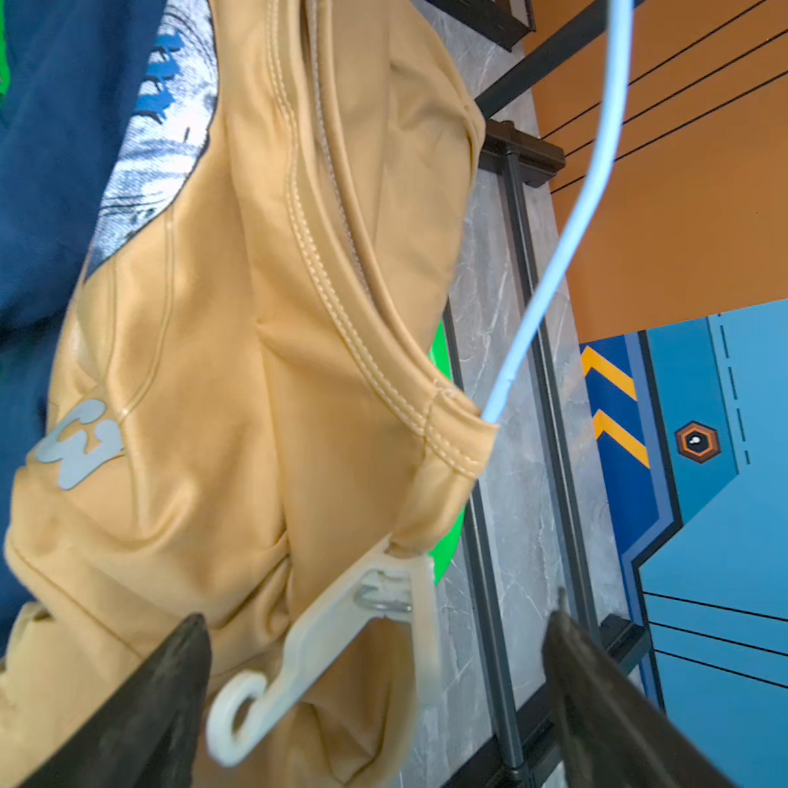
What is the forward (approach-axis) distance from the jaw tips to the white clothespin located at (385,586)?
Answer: 1.8 cm in the pointing direction.
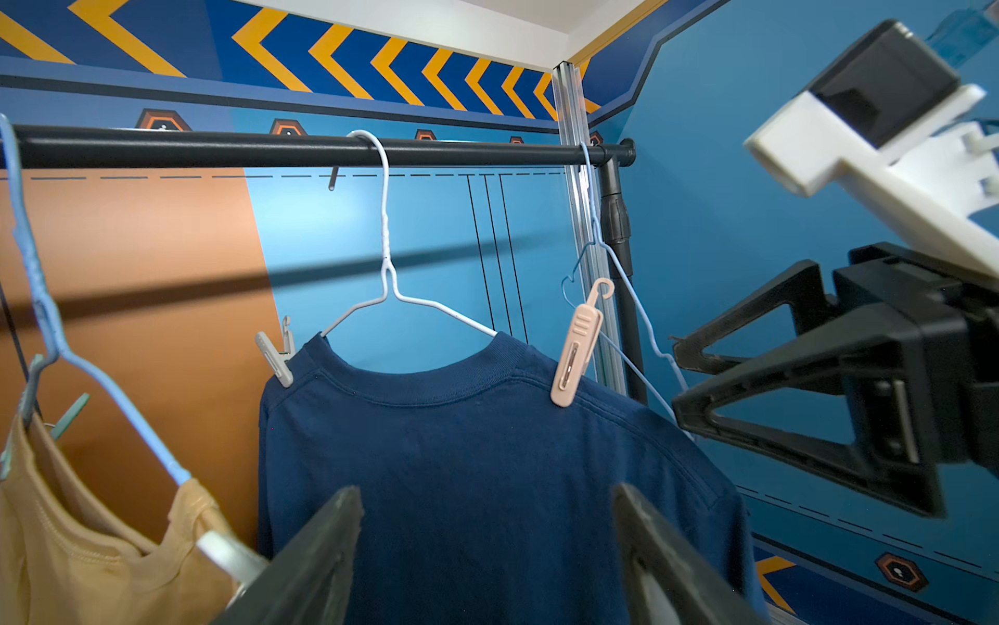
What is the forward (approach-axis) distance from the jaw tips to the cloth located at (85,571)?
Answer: 4.1 cm in the pointing direction.
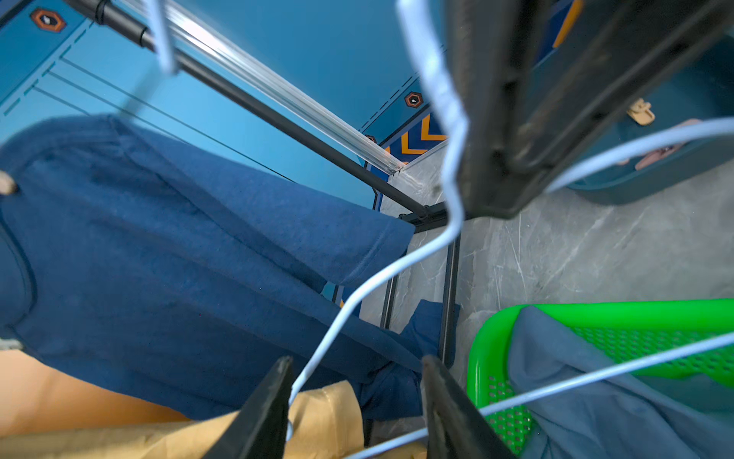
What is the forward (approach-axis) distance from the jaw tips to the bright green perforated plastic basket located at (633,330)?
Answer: 8.1 cm in the pointing direction.
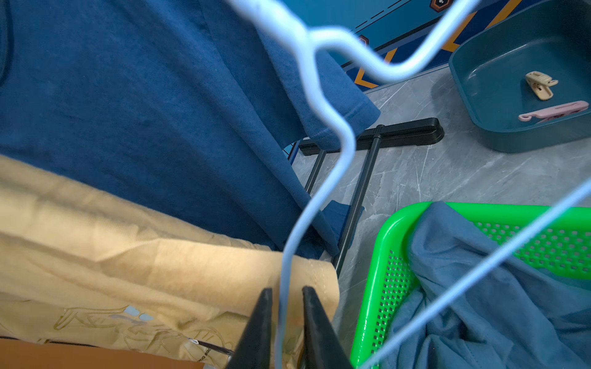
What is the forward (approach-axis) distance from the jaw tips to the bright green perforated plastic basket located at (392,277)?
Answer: 13.5 cm in the pointing direction.
